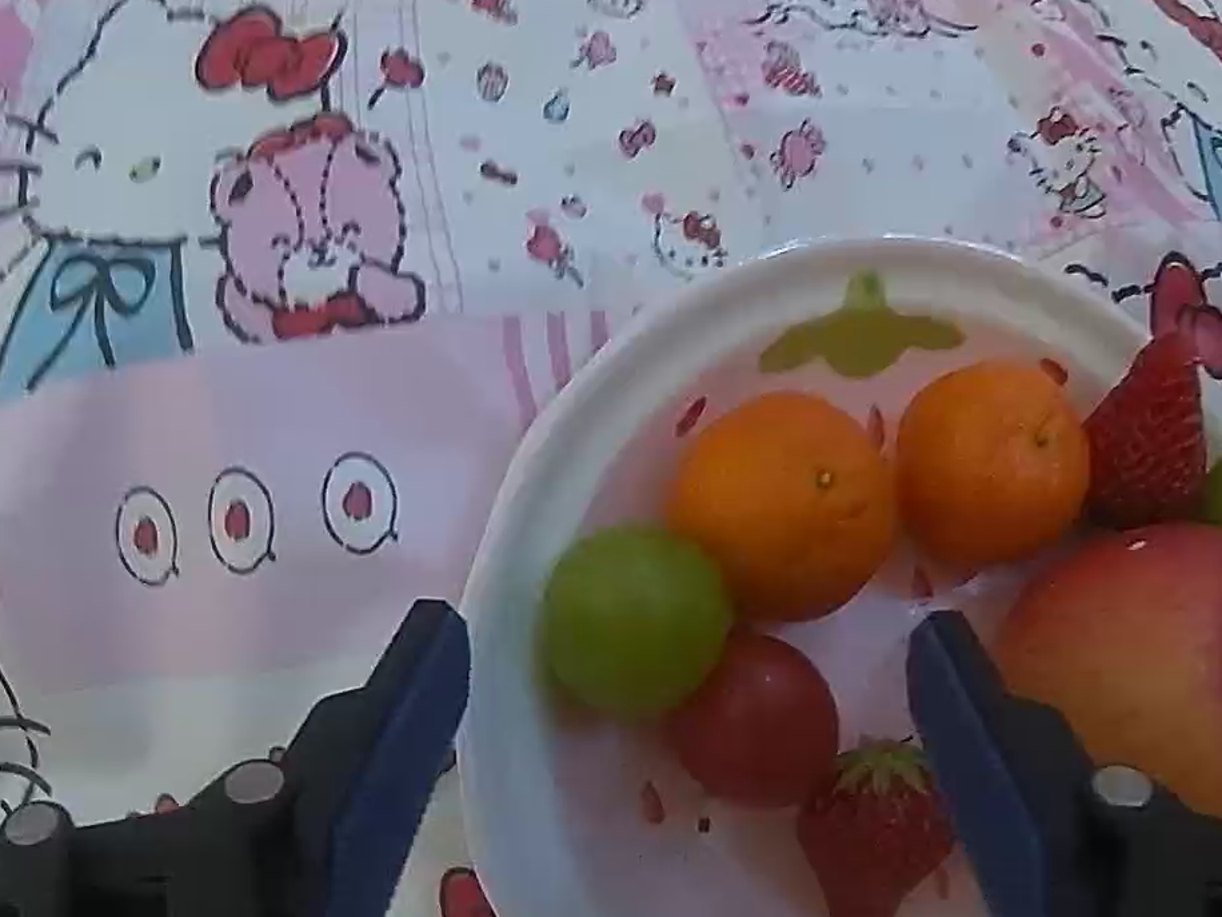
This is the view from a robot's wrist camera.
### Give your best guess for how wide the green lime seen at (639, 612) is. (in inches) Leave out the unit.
1.2

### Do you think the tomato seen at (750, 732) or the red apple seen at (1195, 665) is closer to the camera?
red apple

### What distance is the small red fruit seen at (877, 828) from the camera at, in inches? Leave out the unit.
5.2

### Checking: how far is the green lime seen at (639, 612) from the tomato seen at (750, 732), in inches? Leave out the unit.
1.2

